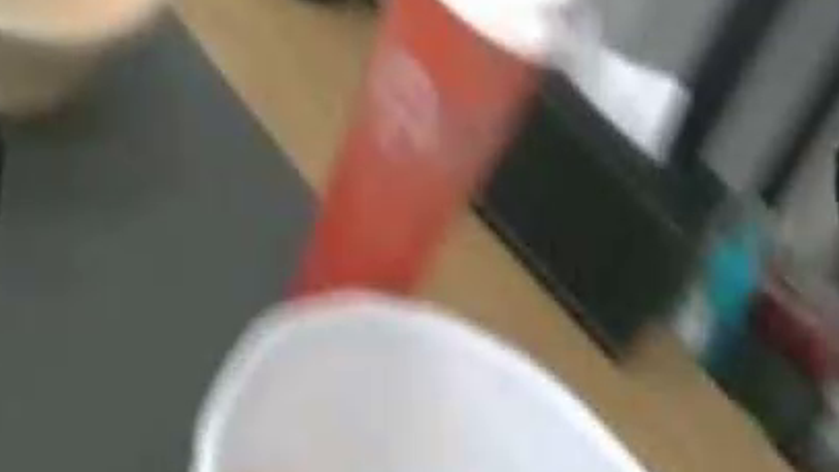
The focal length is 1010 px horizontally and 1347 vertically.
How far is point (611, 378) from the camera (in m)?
0.687
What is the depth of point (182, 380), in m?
0.479
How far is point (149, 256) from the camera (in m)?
0.528
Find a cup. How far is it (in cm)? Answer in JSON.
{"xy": [473, 11], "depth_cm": 44.6}
